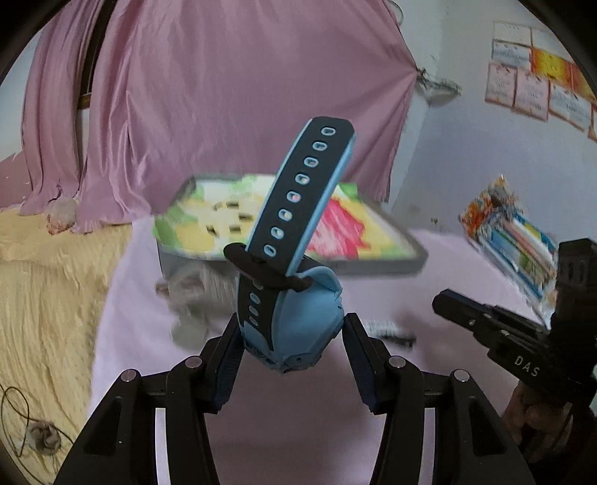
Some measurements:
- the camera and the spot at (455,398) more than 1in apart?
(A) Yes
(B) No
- A
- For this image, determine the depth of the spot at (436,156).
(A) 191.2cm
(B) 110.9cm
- B
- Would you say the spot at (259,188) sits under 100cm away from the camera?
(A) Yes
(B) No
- A
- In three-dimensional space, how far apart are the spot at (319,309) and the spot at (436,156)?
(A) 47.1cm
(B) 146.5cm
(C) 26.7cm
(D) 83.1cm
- B
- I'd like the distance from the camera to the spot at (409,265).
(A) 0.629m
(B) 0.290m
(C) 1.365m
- B
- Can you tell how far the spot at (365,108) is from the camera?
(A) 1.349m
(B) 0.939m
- B
